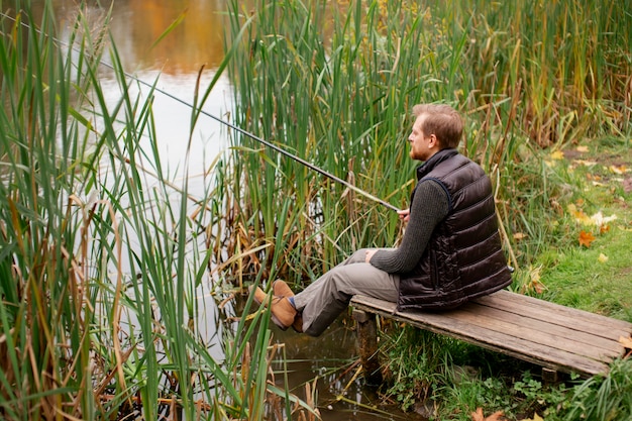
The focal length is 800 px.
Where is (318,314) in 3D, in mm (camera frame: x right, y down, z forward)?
(11, 464, 3580)

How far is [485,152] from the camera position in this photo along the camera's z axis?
165 inches

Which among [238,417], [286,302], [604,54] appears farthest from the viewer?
[604,54]

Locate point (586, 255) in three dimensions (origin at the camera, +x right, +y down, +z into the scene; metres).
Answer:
(1.39, 0.23, 4.14)

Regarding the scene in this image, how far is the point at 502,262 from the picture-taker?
3328 mm

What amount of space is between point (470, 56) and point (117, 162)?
8.42 ft

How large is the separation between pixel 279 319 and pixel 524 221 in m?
1.54

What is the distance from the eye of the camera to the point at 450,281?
3.18 metres

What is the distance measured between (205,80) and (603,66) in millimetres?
4249

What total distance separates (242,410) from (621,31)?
200 inches

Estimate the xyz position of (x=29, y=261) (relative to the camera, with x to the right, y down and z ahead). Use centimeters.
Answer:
(-70, 13, 196)

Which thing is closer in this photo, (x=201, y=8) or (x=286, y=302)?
(x=286, y=302)

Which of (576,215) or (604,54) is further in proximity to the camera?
(604,54)

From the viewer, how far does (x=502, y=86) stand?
5605 mm

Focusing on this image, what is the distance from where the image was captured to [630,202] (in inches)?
192

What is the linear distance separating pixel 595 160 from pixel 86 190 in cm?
411

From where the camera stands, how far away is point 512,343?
297 centimetres

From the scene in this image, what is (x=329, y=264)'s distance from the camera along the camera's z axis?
409cm

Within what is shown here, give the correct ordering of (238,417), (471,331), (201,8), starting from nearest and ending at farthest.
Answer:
(238,417)
(471,331)
(201,8)

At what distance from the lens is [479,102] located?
565 cm

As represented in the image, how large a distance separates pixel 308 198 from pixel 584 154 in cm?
244

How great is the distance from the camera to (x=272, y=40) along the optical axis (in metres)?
4.29

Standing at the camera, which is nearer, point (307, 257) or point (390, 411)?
point (390, 411)
